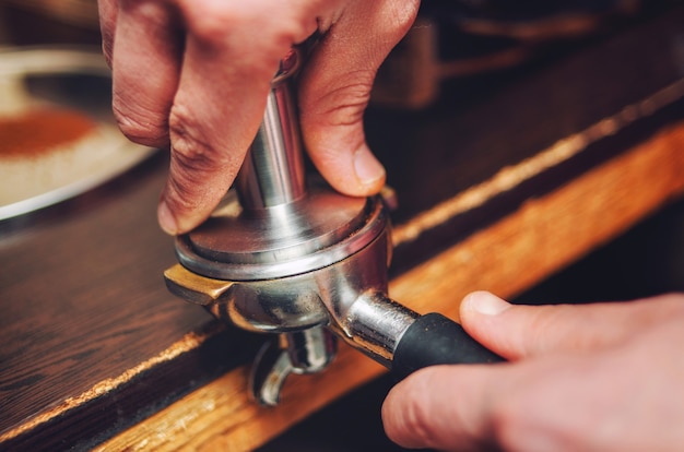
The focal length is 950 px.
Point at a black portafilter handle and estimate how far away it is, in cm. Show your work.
Position in the image: (437, 346)
Endpoints: (394, 348), (503, 358)
Size in pixels = sqrt((503 - 394)^2 + (358 - 348)^2) = 109 px
Real size: about 3.4 cm
Depth = focal length * real size / size in pixels = 950 * 3.4 / 109 = 29.6 cm
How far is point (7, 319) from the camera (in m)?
0.391
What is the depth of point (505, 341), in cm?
28.7
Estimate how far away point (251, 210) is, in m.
0.346
